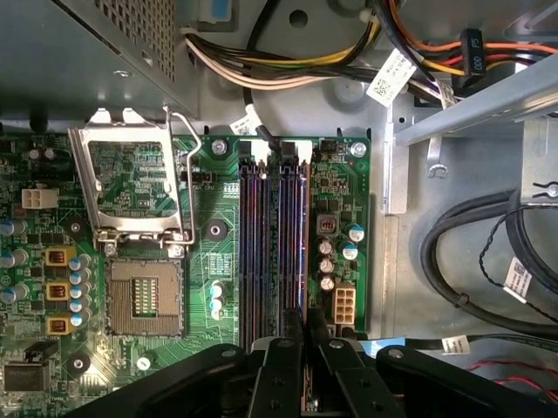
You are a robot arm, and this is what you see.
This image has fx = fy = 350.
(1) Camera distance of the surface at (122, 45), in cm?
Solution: approx. 9.8 centimeters
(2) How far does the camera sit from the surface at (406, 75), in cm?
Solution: approx. 15.0 centimeters
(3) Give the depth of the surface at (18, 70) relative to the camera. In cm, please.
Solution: approx. 11.0 centimeters
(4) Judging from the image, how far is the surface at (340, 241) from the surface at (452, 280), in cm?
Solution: approx. 7.6 centimeters
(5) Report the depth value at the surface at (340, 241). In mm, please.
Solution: approx. 180 millimeters
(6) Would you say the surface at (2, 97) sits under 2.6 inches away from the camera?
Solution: no
